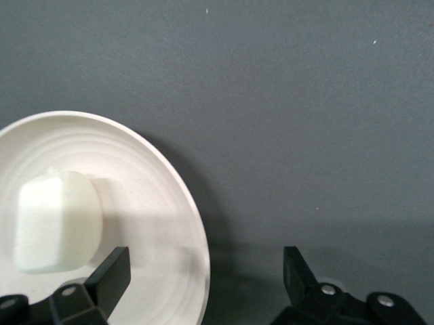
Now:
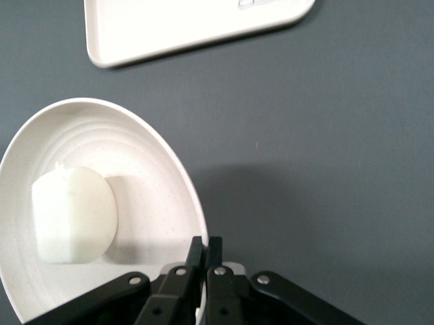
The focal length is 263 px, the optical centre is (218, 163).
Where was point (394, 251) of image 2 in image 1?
[413, 185]
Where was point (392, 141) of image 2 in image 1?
out of view
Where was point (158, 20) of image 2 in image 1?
out of view
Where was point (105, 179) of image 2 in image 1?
moved
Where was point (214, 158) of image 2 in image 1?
[139, 27]
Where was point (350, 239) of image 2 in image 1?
[347, 165]
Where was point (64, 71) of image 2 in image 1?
out of view
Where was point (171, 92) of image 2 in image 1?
out of view
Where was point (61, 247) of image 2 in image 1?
moved
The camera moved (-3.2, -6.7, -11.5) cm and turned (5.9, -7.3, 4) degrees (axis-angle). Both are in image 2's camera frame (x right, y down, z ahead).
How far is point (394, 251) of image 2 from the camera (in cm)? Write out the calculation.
Same point in image 1: (413, 185)
Lens distortion: small
Corrected for the turn = (413, 185) rotated by (-5.9, 7.3, -4) degrees = (476, 200)
Disparity in x = 476 − 394 = 82 px
Pixels from centre = 476 − 218 = 258 px
Depth = (focal length × move right − pixels from centre × move ahead) / disparity = (263 × (-3.2) − 258 × (-11.5)) / 82 = (-841.6 − (-2967)) / 82 = 2125.4 / 82 = 25.9 cm
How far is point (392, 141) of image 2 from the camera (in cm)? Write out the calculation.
Same point in image 1: out of view, so can't triangulate
Depth by eye ≈ 26.2 cm
